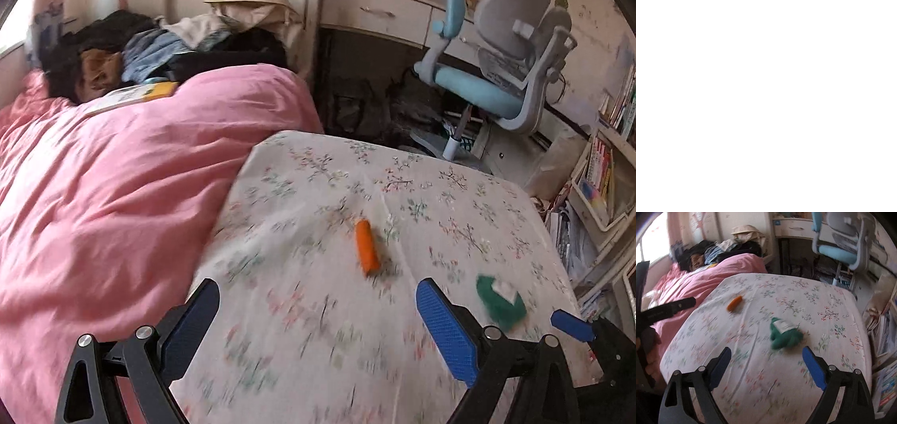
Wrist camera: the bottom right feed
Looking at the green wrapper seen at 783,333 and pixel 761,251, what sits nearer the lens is the green wrapper seen at 783,333.
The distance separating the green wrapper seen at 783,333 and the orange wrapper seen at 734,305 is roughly 15.9 cm.
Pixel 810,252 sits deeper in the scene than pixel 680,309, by 92.8 cm.
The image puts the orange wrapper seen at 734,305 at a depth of 25.6 cm.
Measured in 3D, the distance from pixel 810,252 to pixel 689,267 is 150.1 cm.
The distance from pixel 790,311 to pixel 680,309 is 21.8 cm.
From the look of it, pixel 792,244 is 105.2 cm from the camera.
